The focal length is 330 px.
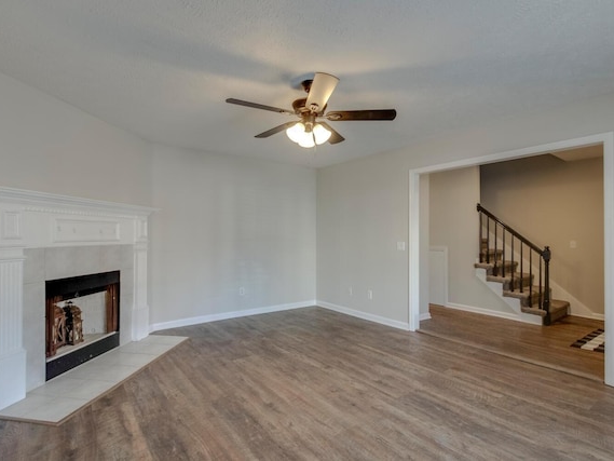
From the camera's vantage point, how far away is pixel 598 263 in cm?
545

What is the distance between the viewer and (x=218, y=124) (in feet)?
12.0

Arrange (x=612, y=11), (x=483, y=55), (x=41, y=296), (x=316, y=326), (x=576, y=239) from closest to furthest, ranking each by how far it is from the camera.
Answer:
(x=612, y=11) < (x=483, y=55) < (x=41, y=296) < (x=316, y=326) < (x=576, y=239)

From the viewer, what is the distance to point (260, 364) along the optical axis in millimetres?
3367

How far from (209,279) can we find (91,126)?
2.50 meters

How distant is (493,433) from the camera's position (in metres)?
2.24

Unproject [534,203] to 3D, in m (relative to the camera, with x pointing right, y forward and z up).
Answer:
(4.08, 6.11, 0.48)

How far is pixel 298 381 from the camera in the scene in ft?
9.79

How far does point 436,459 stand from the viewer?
77.6 inches

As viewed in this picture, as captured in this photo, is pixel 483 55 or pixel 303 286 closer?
pixel 483 55

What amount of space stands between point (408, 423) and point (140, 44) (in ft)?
10.2

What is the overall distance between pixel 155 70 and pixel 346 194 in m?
3.62

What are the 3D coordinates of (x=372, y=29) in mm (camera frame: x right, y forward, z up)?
(389, 1990, 1192)

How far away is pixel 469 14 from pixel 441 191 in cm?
457

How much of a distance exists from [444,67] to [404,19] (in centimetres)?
72

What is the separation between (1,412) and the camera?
2348 mm

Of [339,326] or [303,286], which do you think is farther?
[303,286]

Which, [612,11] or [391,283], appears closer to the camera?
[612,11]

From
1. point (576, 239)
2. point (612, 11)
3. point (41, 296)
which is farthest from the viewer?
point (576, 239)

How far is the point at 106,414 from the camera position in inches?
94.3

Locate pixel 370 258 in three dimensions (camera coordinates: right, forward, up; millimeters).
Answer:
(967, 5123, -431)

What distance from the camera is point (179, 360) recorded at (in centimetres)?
344

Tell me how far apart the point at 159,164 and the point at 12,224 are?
214 cm
